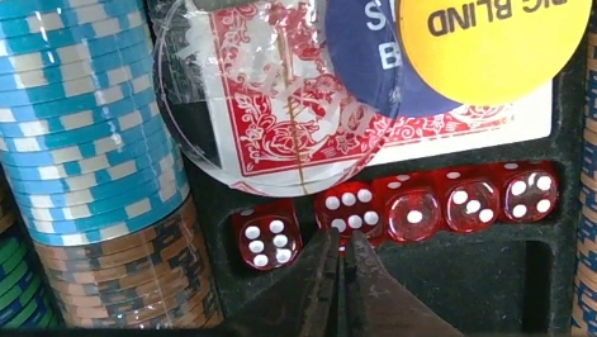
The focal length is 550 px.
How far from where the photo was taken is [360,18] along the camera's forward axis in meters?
0.123

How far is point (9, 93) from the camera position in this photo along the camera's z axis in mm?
113

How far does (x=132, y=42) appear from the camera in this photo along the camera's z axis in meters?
0.121

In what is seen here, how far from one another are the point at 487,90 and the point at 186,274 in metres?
0.088

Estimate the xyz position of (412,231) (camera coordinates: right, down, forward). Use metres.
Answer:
(0.033, 0.018, 0.154)

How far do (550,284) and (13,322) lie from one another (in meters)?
0.154

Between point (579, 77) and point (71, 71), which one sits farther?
point (579, 77)

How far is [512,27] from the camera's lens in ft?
0.409

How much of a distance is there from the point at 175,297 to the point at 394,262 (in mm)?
72

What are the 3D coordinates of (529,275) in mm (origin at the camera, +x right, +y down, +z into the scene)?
(77, 36, 176)

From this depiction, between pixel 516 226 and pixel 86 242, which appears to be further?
pixel 516 226

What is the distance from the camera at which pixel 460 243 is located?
16.4cm

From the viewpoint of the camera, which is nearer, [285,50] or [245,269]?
[285,50]

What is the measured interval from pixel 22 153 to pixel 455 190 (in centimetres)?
10.7

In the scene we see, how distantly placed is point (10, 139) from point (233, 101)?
0.048 m

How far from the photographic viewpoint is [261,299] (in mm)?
94

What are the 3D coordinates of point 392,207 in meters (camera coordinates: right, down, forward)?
(0.026, 0.011, 0.151)

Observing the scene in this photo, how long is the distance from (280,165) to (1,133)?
0.205ft

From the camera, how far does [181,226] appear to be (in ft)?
0.455

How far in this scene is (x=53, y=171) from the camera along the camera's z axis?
0.120 m

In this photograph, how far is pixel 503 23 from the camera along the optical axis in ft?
0.407
